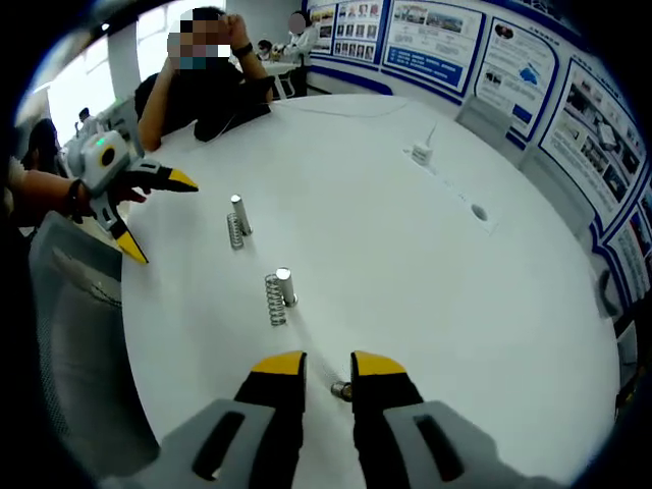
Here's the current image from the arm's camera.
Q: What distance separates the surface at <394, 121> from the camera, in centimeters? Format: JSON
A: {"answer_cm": 55.2}
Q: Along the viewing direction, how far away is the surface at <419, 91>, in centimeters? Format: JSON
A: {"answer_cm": 174.8}
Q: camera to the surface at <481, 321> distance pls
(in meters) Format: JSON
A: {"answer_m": 0.214}
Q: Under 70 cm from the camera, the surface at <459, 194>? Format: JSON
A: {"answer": true}
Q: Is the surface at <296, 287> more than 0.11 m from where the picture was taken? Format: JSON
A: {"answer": true}
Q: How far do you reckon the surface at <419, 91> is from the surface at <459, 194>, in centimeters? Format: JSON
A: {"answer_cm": 228.7}
